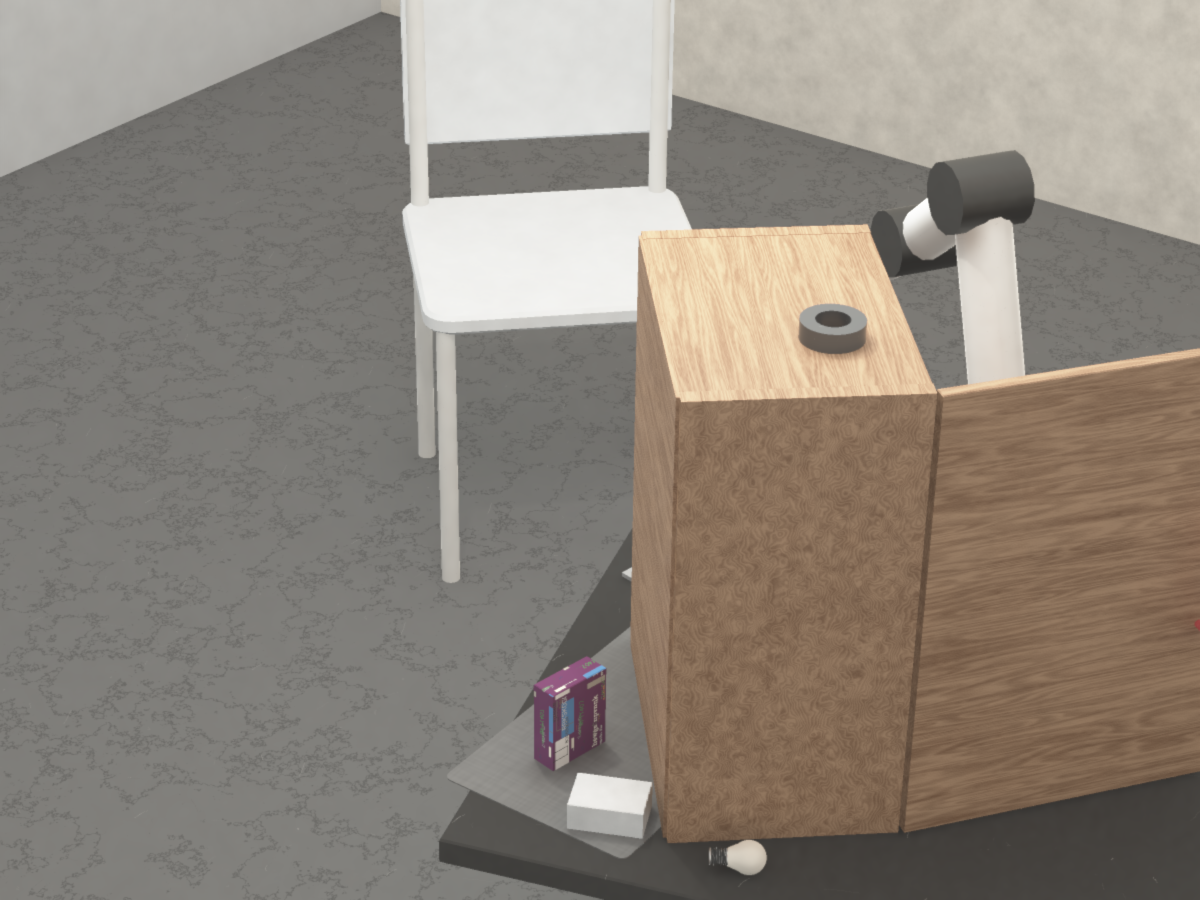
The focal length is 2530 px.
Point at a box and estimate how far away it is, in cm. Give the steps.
Location: (609, 805)
Endpoints: (569, 800), (650, 810)
Size in pixels = sqrt((650 - 569)**2 + (810 - 800)**2) = 82 px
Physical size ~ 7.7 cm
Distance from the camera = focal length * physical size / size in pixels = 2530 * 7.7 / 82 = 237.6 cm
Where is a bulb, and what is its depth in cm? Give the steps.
Location: (741, 857)
Endpoints: (709, 857), (765, 857)
Size in pixels = 765 - 709 = 56 px
Physical size ~ 5.2 cm
Distance from the camera = focal length * physical size / size in pixels = 2530 * 5.2 / 56 = 234.9 cm
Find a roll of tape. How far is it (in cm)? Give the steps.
Location: (832, 328)
Endpoints: (799, 329), (866, 329)
Size in pixels = 866 - 799 = 67 px
Physical size ~ 5.8 cm
Distance from the camera = focal length * physical size / size in pixels = 2530 * 5.8 / 67 = 219.0 cm
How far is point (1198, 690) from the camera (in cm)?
240.9
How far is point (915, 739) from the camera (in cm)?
232.4
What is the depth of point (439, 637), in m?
3.762
